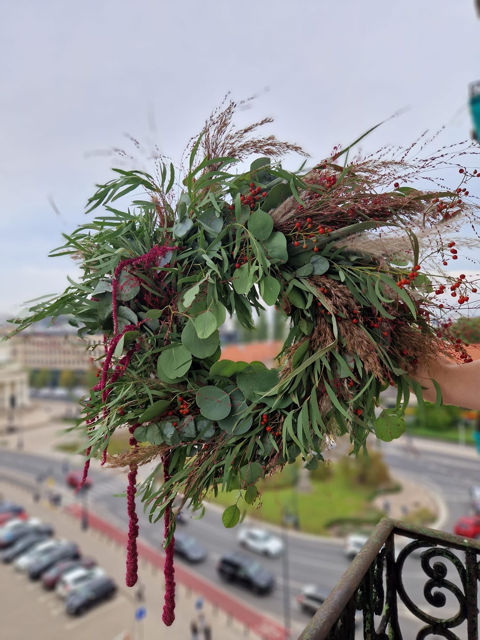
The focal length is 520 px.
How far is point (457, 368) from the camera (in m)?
0.716
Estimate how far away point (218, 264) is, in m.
0.699
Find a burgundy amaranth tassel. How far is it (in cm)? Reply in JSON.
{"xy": [168, 560], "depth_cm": 70.9}
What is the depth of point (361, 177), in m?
0.693
